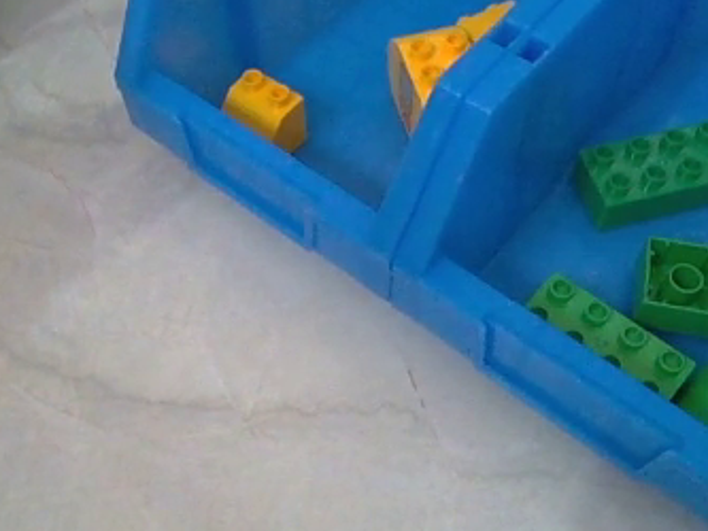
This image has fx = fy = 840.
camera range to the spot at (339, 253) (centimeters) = 33.2
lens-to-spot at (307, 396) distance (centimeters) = 33.9
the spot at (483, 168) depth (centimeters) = 29.2
